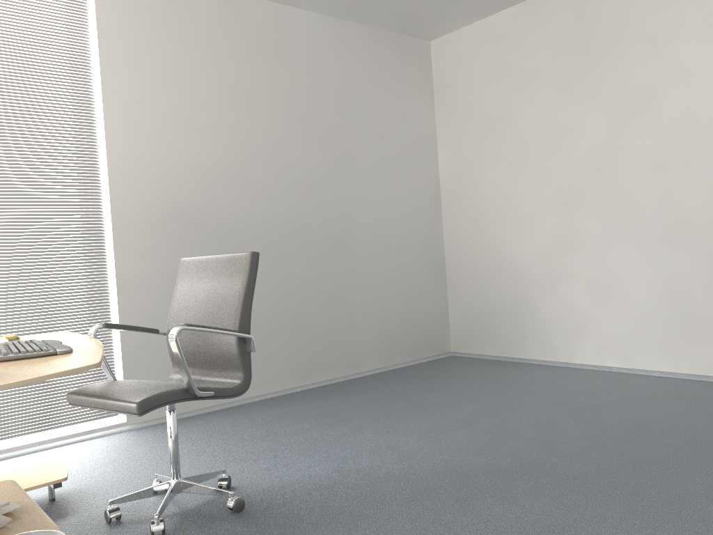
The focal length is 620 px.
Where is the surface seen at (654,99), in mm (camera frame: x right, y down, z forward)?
(2084, -1177, 4323)

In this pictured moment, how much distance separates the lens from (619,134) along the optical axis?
453 cm

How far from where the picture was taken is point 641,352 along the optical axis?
450 cm

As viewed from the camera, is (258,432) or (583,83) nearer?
(258,432)

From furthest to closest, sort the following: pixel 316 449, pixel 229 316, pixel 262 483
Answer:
1. pixel 316 449
2. pixel 262 483
3. pixel 229 316

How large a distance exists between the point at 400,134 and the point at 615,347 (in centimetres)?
255

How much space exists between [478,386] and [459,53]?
119 inches

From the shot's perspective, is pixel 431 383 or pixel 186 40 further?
pixel 431 383

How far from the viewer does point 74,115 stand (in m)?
3.84

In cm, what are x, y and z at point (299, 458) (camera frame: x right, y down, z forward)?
(-29, 96, 311)

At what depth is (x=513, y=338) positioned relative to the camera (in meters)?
5.36

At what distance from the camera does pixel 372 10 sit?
16.5ft

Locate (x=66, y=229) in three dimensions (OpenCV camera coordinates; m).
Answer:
(-1.78, -0.23, 3.79)

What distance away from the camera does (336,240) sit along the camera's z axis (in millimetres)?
5059

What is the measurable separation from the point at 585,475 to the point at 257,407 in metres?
2.36

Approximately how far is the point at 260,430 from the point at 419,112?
338cm

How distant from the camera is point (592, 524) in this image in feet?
7.08

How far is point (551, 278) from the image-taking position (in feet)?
16.5

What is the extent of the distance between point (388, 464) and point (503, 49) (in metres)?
3.79

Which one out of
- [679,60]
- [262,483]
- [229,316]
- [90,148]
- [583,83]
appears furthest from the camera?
[583,83]

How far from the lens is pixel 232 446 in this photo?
3391mm

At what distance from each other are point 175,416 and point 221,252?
198 centimetres

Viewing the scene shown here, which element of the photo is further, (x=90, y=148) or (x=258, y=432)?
(x=90, y=148)
